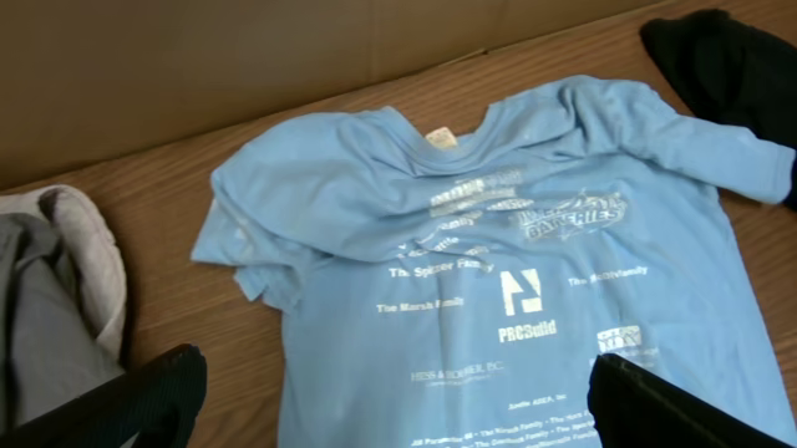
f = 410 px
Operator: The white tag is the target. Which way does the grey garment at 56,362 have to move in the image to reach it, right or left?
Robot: right
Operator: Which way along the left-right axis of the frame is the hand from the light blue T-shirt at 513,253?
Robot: left
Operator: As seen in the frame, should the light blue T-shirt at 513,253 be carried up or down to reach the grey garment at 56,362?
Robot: down
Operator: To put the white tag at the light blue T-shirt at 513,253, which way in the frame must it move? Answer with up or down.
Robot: down
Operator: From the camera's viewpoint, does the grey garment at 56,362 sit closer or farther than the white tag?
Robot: closer
